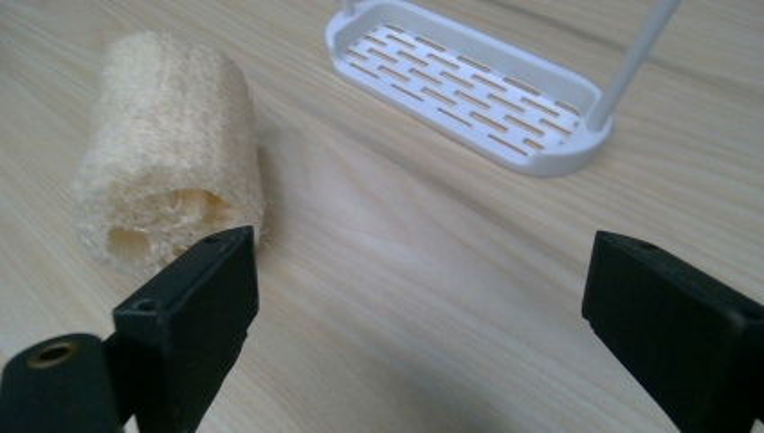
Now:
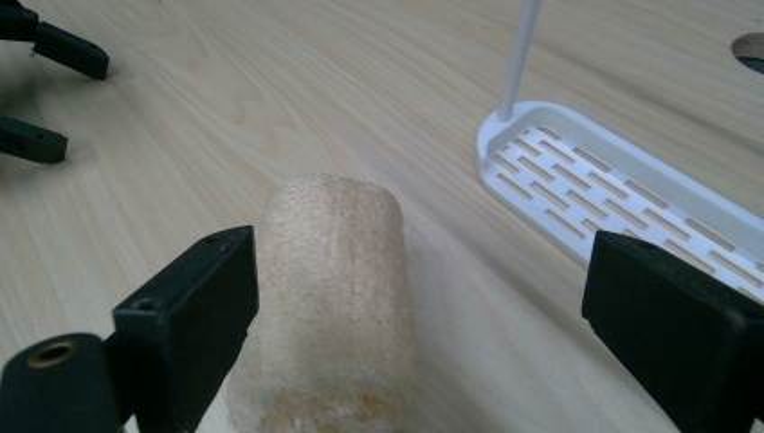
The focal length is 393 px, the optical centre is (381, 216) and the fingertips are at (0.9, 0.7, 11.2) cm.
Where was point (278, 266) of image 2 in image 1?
[113, 107]
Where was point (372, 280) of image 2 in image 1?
[202, 107]
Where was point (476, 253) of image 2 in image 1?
[331, 125]
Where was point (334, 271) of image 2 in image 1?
[164, 99]
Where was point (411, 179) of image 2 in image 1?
[272, 77]
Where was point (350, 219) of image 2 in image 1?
[182, 65]
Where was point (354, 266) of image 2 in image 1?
[184, 97]
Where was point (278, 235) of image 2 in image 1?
[113, 84]
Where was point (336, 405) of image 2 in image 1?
[179, 211]
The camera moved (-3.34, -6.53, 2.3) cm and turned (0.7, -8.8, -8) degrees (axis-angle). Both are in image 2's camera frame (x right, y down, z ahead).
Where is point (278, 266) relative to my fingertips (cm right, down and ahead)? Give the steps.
Same point in image 1: (113, 107)
Lens distortion: small
Corrected for the turn = (113, 107) rotated by (-0.7, 8.8, 8) degrees = (210, 92)
Disparity in y = 92 - 266 = -174 px
Pixels from centre = 92 - 216 = -124 px
Depth = (focal length * move down - pixels from centre * move ahead) / disparity = (393 * (-6.53) - (-124) * 2.3) / (-174) = (-2566.29 - (-285.2)) / (-174) = -2281.09 / (-174) = 13.1 cm
Right of the camera = (x - centre x) * depth / focal length = (278 - 381) * 13.1 / 393 = -3.4 cm
Down from the camera = (y - centre y) * depth / focal length = (266 - 216) * 13.1 / 393 = 1.7 cm
Offset = (right, down, depth) - fingertips = (-3.4, 1.7, 13.1) - (0.9, 0.7, 11.2) = (-4.3, 1.0, 1.9) cm
Is that point where the fingertips would close? maybe
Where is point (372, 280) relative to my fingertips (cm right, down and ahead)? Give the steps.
Same point in image 1: (202, 107)
Lens distortion: small
Corrected for the turn = (202, 107) rotated by (-0.7, 8.8, 8) degrees = (286, 99)
Disparity in y = 99 - 280 = -181 px
Pixels from centre = 99 - 216 = -117 px
Depth = (focal length * move down - pixels from centre * move ahead) / disparity = (393 * (-6.53) - (-117) * 2.3) / (-181) = (-2566.29 - (-269.1)) / (-181) = -2297.19 / (-181) = 12.7 cm
Right of the camera = (x - centre x) * depth / focal length = (372 - 381) * 12.7 / 393 = -0.3 cm
Down from the camera = (y - centre y) * depth / focal length = (280 - 216) * 12.7 / 393 = 2.1 cm
Offset = (right, down, depth) - fingertips = (-0.3, 2.1, 12.7) - (0.9, 0.7, 11.2) = (-1.2, 1.4, 1.5) cm
Is that point where the fingertips would close? no
